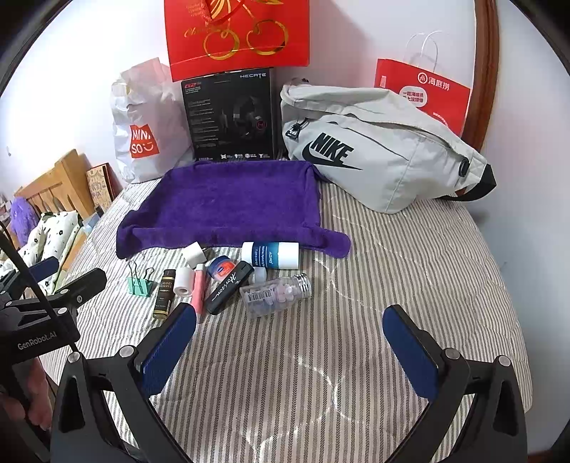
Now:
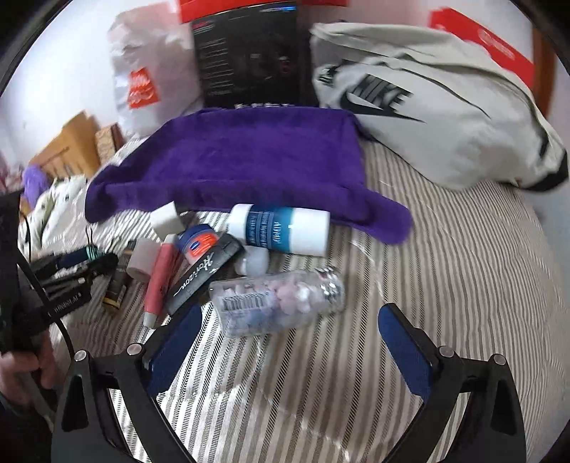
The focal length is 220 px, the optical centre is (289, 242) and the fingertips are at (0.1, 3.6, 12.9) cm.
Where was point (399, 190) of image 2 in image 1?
[346, 220]
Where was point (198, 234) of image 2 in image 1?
[221, 262]
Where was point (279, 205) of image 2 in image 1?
[269, 241]
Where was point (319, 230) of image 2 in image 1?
[294, 254]
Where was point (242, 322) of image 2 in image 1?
[259, 306]
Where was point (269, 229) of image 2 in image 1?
[265, 256]
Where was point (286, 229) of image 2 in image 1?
[275, 255]
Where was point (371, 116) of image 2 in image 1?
[325, 166]
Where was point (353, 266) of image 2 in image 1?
[316, 273]
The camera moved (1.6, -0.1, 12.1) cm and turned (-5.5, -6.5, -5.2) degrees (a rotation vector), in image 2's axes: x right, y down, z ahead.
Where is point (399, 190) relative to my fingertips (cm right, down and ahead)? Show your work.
Match in image 1: (346, 220)
Lens distortion: too large to triangulate
Estimated depth ≈ 22.1 cm
Right of the camera ≈ 12.4 cm
Down from the camera ≈ -5.9 cm
From the fingertips = (right, down, depth) − fingertips = (12.4, -5.9, 22.1) − (0.1, 3.6, 12.9) = (12.3, -9.5, 9.2) cm
Would closing now pinch that exact spot? no
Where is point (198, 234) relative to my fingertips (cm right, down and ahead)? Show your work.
Match in image 1: (221, 262)
Lens distortion: small
With the camera's turn undone = (221, 262) rotated by (5.5, 6.5, 5.2) degrees = (247, 236)
Parallax in x = 247 − 198 = 49 px
Pixels from centre = 247 − 289 = -42 px
Depth = (focal length × move right − pixels from centre × move ahead) / parallax = (220 × 1.6 − (-42) × 12.1) / 49 = (352 − (-508.2)) / 49 = 860.2 / 49 = 17.6 cm
Right of the camera ≈ -7.7 cm
Down from the camera ≈ -0.7 cm
From the fingertips = (right, down, depth) − fingertips = (-7.7, -0.7, 17.6) − (0.1, 3.6, 12.9) = (-7.8, -4.3, 4.7) cm
Would closing now pinch that exact spot? no
